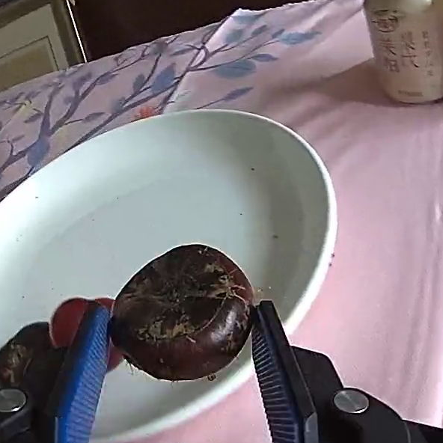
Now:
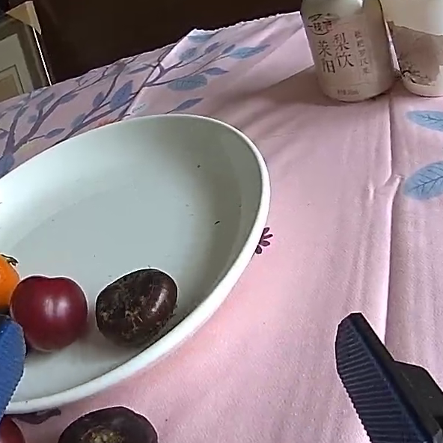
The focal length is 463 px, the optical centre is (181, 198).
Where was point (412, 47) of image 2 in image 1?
out of view
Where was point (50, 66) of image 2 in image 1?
[84, 38]
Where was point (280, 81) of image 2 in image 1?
[334, 74]
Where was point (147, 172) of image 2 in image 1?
[196, 171]
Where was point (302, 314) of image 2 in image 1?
[365, 348]
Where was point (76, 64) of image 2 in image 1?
[112, 35]
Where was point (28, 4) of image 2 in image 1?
out of view
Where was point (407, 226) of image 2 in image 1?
out of view
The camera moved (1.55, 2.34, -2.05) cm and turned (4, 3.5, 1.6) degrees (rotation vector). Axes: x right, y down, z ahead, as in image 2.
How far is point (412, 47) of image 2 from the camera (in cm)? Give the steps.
Same point in image 1: out of view, so can't triangulate
Depth by eye ≈ 28.2 cm
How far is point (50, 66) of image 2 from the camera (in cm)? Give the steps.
Same point in image 1: (84, 38)
Lens distortion: too large to triangulate
Depth by eye ≈ 122.6 cm
